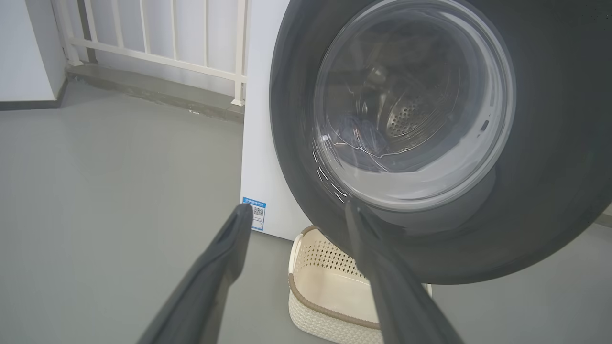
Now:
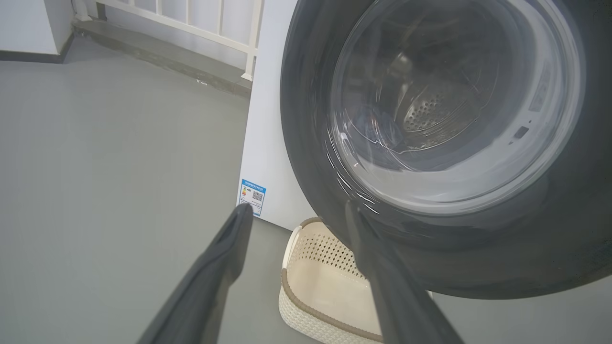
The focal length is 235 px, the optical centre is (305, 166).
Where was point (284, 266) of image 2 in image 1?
[290, 272]
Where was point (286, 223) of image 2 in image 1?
[287, 234]
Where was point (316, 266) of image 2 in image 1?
[321, 272]
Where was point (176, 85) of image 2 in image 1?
[169, 117]
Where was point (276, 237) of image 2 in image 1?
[279, 248]
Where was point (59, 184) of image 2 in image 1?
[68, 221]
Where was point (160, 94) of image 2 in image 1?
[156, 127]
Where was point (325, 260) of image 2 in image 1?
[328, 265]
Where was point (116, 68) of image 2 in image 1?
[111, 107]
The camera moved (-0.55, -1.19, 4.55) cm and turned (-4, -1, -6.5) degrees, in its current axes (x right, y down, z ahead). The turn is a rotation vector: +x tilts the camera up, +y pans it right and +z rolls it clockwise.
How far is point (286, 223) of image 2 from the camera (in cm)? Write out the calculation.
Same point in image 1: (287, 234)
Lens distortion: small
Without the rotation = (287, 234) rotated by (4, 1, 6.5) degrees = (285, 214)
Shift in y = 214 - 223 = -9 px, too small to triangulate
Depth ≈ 60.3 cm
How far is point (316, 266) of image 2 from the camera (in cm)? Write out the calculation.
Same point in image 1: (321, 272)
Lens distortion: small
Without the rotation = (321, 272) rotated by (4, 1, 6.5) degrees = (314, 254)
Shift in y = 254 - 266 = -12 px
Pixels from centre = 254 - 166 = 88 px
Depth = (focal length · move down - pixels from centre · move ahead) / shift = (235 · (-1.19) - 88 · 4.55) / (-12) = (-279.65 - 400.4) / (-12) = -680.05 / (-12) = 56.7 cm
